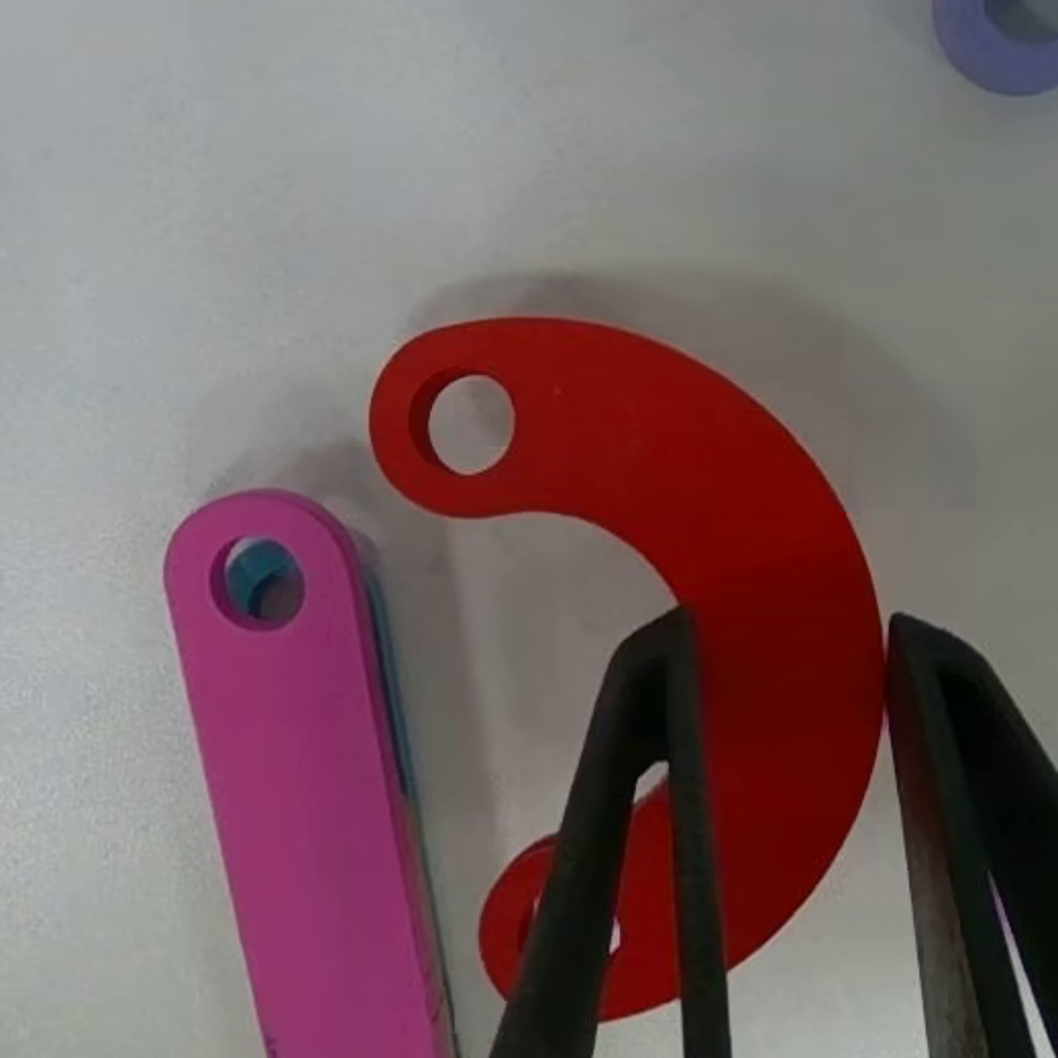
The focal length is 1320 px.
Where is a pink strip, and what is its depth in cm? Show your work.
Position in the image: (284, 679)
Edge pixels: (249, 974), (432, 935)
Apparent size = sqrt((432 - 249)^2 + (974 - 935)^2) = 187 px
True size ≈ 2.1 cm
Distance from the camera = focal length * true size / apparent size = 1320 * 2.1 / 187 = 14.8 cm
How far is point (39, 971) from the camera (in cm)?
15.9
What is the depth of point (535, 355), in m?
0.123
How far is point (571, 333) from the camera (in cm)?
12.1
